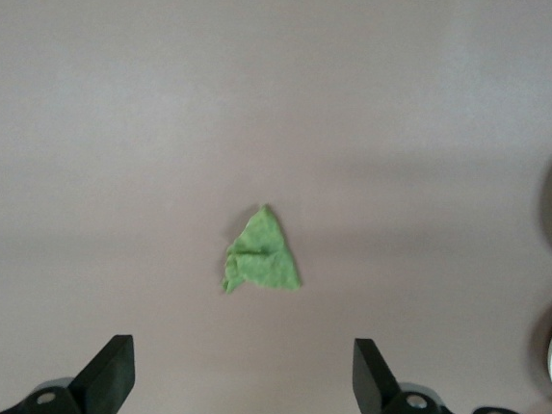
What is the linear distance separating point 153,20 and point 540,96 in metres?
0.459

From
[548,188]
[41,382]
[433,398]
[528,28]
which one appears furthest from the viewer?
[41,382]

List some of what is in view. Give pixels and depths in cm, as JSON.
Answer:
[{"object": "leaf", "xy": [262, 254], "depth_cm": 46.7}]

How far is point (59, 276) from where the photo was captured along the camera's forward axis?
1.577 feet

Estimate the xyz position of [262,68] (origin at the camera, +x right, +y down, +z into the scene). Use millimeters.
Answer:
(-16, -160, 436)

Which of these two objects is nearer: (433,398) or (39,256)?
(433,398)

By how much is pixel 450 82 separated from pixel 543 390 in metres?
0.444

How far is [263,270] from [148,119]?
23.1 centimetres

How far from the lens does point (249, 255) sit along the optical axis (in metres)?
0.464

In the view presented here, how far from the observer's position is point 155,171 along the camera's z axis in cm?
45.6

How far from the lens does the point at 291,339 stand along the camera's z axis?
502 mm

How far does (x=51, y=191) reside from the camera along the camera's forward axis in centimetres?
45.9

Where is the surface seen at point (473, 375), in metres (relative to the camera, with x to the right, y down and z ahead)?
(0.274, 0.233, 0.514)

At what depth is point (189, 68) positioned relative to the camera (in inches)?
17.10

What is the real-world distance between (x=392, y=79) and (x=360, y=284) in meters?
0.256

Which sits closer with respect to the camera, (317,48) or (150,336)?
(317,48)

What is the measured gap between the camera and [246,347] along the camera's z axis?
503 mm

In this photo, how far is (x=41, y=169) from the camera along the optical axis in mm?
454
